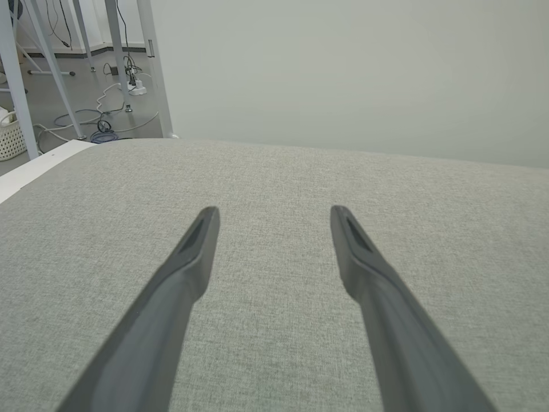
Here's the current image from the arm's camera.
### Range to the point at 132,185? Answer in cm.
30.8

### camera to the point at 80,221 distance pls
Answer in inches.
10.2

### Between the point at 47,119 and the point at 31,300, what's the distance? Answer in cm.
162.9

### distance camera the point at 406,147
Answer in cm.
64.2

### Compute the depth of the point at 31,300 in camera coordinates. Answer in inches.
7.6

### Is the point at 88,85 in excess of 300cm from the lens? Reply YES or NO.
NO

